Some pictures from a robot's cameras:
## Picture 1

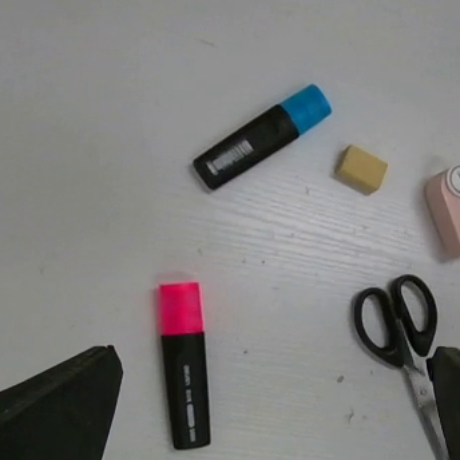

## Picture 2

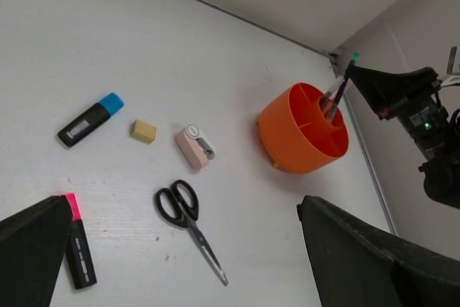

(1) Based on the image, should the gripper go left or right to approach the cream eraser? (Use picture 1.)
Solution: right
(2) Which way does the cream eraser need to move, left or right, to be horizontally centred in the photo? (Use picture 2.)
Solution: right
